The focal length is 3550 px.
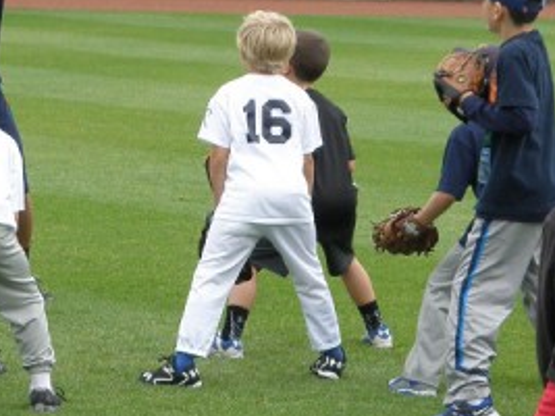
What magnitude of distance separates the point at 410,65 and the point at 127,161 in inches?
502

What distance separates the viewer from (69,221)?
2013 cm

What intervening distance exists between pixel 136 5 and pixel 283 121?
35.0m

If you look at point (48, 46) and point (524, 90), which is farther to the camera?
point (48, 46)

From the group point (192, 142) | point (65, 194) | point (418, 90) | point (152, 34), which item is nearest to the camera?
point (65, 194)

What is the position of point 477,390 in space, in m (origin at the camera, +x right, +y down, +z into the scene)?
(0.71, 0.64, 12.63)

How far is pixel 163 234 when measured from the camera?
1947 cm

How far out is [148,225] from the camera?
65.3 ft

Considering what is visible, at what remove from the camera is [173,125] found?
27.3 meters

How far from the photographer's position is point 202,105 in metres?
29.5

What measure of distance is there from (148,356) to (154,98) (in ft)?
52.1

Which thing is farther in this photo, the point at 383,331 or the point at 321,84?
the point at 321,84

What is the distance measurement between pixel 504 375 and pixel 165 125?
1319 centimetres

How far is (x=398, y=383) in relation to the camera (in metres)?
13.7

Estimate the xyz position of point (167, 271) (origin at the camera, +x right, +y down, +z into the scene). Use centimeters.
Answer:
(-55, 31, 1765)

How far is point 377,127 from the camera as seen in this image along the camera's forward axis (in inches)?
1097

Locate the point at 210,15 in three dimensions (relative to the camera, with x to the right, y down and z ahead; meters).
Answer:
(-0.87, -2.52, 46.63)

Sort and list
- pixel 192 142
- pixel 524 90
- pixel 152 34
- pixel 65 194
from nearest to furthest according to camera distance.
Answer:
pixel 524 90 → pixel 65 194 → pixel 192 142 → pixel 152 34

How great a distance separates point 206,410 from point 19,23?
29910mm

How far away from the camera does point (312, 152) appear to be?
14173mm

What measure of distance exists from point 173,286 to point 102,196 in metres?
4.61

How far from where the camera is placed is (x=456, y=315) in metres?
12.7

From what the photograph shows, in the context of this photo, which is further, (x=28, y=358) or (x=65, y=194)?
(x=65, y=194)
